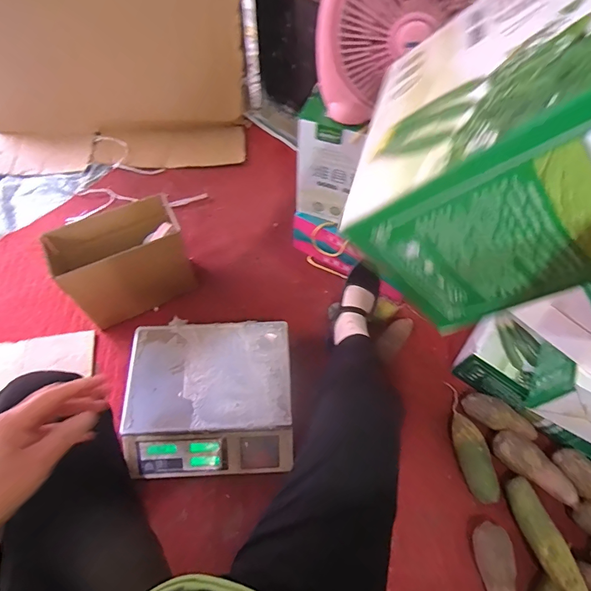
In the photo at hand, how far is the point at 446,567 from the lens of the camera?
2.377 feet

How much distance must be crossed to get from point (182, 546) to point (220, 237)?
780 millimetres

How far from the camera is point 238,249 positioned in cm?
116.6

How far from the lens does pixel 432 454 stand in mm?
826

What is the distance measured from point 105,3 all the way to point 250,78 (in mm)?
496

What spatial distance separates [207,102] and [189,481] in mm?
1124

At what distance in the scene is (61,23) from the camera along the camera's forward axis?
107.4cm

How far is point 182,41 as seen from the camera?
3.715 feet

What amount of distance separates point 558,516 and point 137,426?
0.867 m

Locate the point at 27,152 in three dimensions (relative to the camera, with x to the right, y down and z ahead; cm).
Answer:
(-92.6, -49.3, 133.4)

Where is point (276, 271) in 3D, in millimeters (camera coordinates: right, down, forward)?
(-54, -69, 1131)

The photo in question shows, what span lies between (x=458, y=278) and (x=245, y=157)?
1147 mm

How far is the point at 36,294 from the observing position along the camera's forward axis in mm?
1050

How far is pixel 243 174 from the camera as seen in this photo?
1273 mm

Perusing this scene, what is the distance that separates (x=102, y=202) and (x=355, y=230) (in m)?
1.174

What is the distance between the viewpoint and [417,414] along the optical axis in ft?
2.816

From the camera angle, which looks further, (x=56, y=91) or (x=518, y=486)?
(x=56, y=91)

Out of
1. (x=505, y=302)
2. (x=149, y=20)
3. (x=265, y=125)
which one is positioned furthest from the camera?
(x=265, y=125)

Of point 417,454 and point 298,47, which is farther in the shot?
point 298,47

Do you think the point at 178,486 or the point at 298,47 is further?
the point at 298,47

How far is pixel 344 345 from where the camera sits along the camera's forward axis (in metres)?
0.770

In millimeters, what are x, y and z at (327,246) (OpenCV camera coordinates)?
(82, -125, 995)

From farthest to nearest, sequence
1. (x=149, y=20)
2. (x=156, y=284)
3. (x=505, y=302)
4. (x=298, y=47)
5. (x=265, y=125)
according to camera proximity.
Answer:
1. (x=265, y=125)
2. (x=298, y=47)
3. (x=149, y=20)
4. (x=156, y=284)
5. (x=505, y=302)
